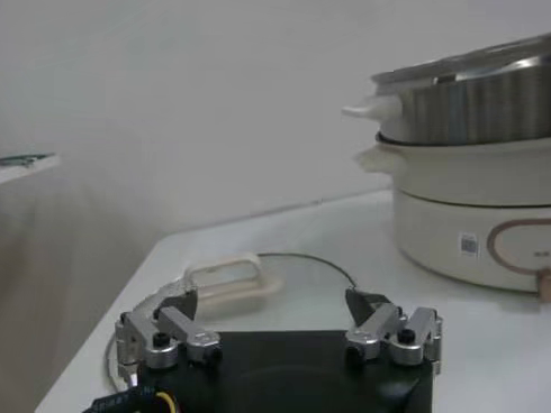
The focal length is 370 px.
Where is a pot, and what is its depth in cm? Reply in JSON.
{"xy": [521, 91], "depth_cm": 27.9}
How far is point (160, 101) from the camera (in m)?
0.704
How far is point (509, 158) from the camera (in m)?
0.300
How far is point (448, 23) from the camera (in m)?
0.637
